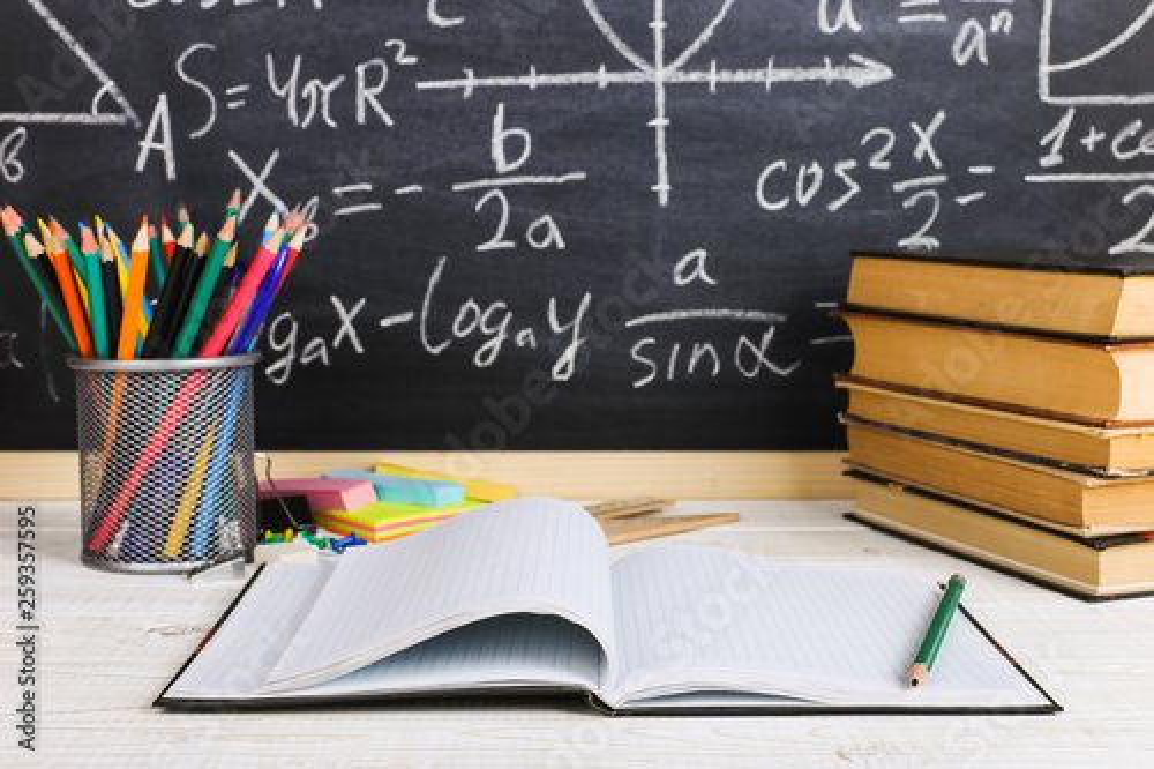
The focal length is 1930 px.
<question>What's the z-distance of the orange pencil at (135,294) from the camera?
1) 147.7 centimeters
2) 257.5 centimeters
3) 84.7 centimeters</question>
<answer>3</answer>
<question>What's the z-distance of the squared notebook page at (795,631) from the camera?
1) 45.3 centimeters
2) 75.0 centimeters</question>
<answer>2</answer>
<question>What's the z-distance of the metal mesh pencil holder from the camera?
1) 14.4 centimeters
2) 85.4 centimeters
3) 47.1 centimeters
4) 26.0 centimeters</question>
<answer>2</answer>
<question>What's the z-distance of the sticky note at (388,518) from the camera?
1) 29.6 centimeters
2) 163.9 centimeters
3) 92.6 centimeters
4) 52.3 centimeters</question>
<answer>3</answer>
